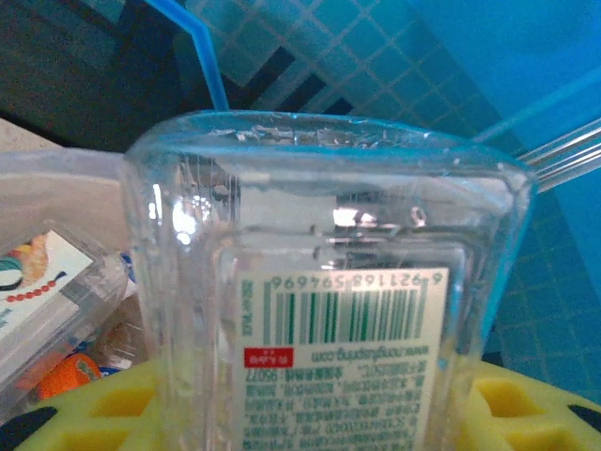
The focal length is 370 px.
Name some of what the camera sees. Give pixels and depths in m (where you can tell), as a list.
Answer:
- clear square-sided plastic bottle [329, 311]
- labelled bottle [42, 272]: 0.162 m
- orange cap [66, 371]: 0.192 m

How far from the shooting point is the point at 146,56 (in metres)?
0.371

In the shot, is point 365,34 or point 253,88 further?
point 253,88

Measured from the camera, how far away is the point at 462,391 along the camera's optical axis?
0.211 ft

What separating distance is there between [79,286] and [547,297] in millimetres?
442

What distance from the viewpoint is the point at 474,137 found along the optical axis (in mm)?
435

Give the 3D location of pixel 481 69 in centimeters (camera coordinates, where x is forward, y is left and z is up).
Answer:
(36.3, -17.9, 15.9)

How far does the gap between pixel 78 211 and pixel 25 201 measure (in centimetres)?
2.6

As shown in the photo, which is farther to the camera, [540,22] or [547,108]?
[547,108]

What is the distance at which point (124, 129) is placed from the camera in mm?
453

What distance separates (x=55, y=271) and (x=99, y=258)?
0.070 feet

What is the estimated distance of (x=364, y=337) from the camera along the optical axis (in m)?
0.054

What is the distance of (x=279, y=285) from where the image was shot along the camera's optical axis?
50mm

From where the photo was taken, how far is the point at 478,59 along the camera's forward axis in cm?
35.4

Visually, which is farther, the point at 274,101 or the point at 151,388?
the point at 274,101

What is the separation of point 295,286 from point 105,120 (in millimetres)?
478

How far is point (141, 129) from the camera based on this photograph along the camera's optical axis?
0.452m

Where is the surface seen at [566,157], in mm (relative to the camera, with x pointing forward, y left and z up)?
(418, -304, 83)
